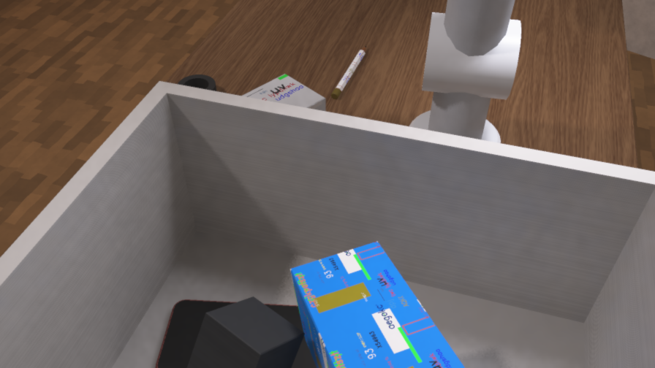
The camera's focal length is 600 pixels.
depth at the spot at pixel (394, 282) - 38.1 centimetres
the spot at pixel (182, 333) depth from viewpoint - 50.7 centimetres
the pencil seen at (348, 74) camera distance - 80.4 centimetres
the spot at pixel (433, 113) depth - 64.6 centimetres
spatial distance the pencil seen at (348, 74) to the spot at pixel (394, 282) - 47.3 centimetres
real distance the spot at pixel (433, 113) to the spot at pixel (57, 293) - 41.1 centimetres
